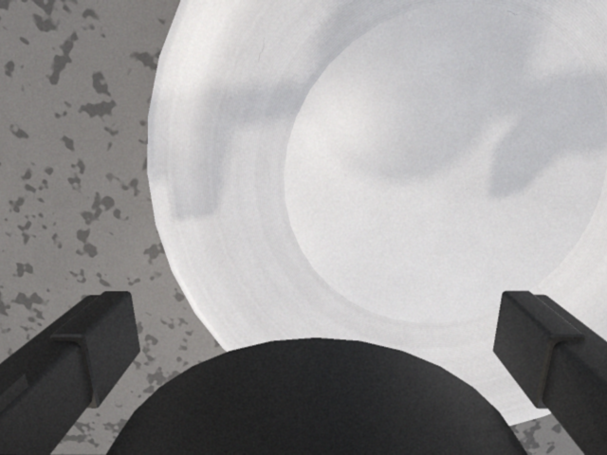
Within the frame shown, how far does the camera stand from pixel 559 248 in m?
0.172

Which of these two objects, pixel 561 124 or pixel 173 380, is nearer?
pixel 173 380

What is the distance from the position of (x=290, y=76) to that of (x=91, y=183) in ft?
0.351

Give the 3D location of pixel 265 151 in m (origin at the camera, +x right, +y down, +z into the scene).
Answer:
(-0.017, -0.034, 0.161)

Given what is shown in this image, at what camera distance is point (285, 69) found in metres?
0.150

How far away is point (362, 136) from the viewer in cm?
16.0

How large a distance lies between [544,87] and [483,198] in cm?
5.2

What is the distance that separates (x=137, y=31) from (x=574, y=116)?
0.189 meters

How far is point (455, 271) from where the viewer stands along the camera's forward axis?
17.8 cm

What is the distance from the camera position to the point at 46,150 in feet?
0.564

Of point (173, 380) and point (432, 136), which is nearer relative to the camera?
point (173, 380)

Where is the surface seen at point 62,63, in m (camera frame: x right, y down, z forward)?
(-0.104, -0.071, 0.160)

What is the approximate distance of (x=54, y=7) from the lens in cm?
15.4

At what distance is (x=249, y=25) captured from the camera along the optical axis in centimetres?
13.9

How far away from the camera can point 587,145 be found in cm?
15.7

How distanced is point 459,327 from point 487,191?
71 millimetres

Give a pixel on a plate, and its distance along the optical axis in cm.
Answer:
[437, 171], 16.3 cm
